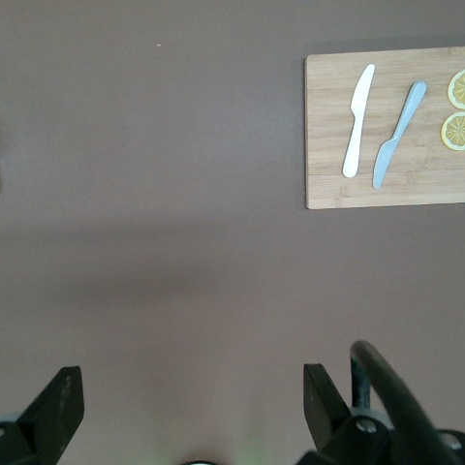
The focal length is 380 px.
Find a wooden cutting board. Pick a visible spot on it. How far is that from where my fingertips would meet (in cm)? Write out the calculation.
Where the fingertips would meet: at (192, 370), depth ≈ 16.4 cm
Wooden cutting board: at (426, 173), depth ≈ 60.1 cm
Ahead = object depth − fingertip depth = 60.1 − 16.4 = 43.7 cm
Right of the fingertips ≈ 34.9 cm
Down from the fingertips ≈ -15.7 cm
Straight-line distance = √(ahead² + right² + down²) = √(43.7² + 34.9² + (-15.7)²) = 58.1 cm
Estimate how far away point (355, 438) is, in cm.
9.8
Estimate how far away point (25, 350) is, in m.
0.68
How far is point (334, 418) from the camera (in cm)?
11.3
